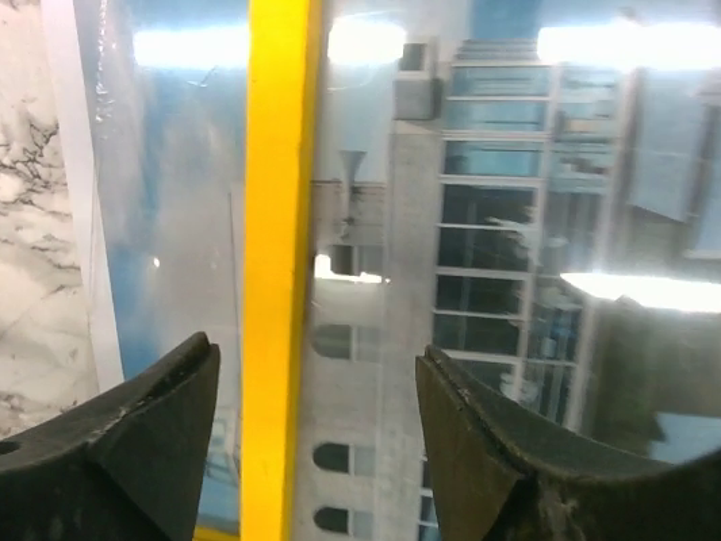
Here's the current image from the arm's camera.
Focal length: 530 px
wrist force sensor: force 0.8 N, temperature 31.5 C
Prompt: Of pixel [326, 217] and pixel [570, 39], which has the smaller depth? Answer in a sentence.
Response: Pixel [570, 39] is nearer the lens.

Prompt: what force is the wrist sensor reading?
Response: 0.8 N

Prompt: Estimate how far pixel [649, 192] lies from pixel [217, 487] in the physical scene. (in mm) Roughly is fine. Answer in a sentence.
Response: They're about 234 mm apart.

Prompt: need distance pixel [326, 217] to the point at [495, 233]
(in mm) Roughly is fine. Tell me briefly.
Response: Estimated: 66 mm.

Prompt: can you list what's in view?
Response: there's a yellow strip, a glossy clear sheet, a grey panel with rounded dark slots, a white marbled surface and black gripper fingers.

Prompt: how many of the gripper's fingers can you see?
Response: two

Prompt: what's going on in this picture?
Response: a gripper is held over a shiny, see-through surface with a bright yellow strip running along it and glare from lights on top.

